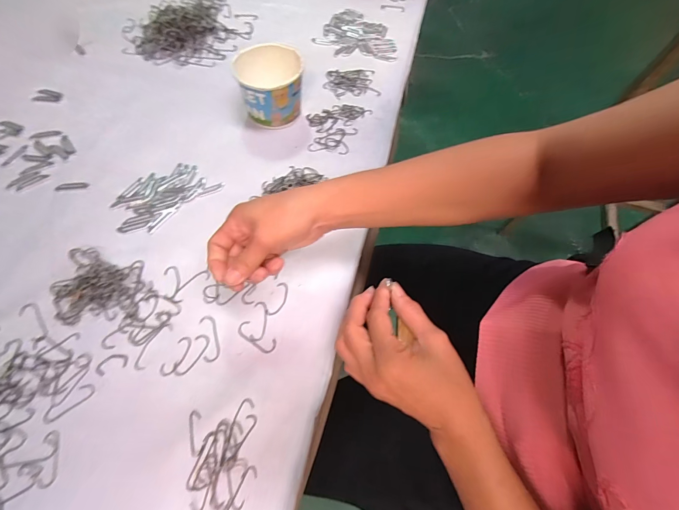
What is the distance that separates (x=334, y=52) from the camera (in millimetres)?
566

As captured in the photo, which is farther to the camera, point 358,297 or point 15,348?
point 15,348

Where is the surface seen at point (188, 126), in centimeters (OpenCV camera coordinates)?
(-22.0, -18.7, 47.4)

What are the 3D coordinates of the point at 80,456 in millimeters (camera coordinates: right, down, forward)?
(-231, 179, 290)

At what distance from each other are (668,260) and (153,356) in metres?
0.41

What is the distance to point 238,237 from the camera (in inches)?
11.84

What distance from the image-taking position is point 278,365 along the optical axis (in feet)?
1.08

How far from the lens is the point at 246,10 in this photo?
0.61m

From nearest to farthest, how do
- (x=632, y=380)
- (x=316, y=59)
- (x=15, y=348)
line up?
(x=632, y=380) → (x=15, y=348) → (x=316, y=59)

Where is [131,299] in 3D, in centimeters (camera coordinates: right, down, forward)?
(-22.7, 4.8, 35.5)

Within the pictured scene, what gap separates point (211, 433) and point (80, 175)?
369mm

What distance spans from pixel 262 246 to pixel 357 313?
0.10 meters

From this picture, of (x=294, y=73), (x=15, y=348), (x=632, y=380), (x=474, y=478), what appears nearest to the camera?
(x=632, y=380)

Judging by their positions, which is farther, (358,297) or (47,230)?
(47,230)

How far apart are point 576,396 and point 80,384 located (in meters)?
0.43

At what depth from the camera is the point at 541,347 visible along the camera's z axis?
0.944ft

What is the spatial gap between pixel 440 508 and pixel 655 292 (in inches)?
12.19

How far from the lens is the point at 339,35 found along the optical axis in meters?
0.59

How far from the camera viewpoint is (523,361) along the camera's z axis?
29.2 cm

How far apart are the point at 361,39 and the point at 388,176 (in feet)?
1.40

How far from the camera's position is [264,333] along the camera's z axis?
346mm

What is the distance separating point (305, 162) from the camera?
1.481 ft

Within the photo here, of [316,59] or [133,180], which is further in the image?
[316,59]
